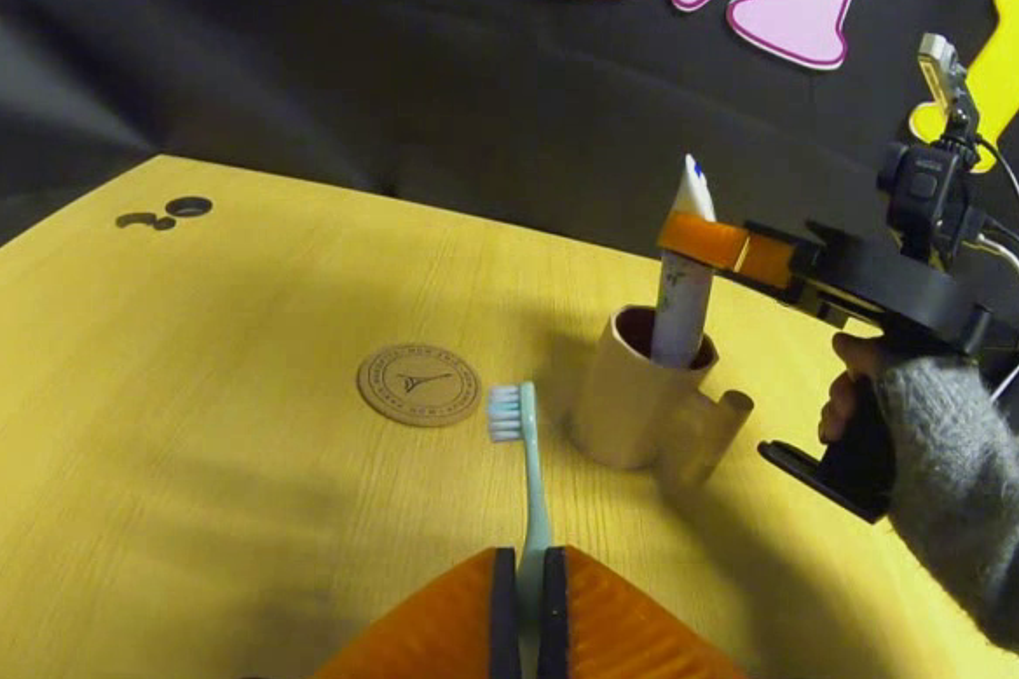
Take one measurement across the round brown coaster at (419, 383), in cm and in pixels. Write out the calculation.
Real size ~ 9.3 cm
Edges: (356, 385), (482, 385)
Size in the image = 482 - 356 = 126 px
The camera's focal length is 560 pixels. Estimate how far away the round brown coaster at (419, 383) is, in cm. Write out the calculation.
Distance from the camera = focal length * real size / size in the image = 560 * 9.3 / 126 = 41.3 cm
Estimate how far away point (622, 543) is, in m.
0.307
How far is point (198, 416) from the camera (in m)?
0.308
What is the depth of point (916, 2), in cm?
41.9
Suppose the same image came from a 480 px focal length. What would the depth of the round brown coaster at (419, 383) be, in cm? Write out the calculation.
Distance from the camera = focal length * real size / size in the image = 480 * 9.3 / 126 = 35.4 cm
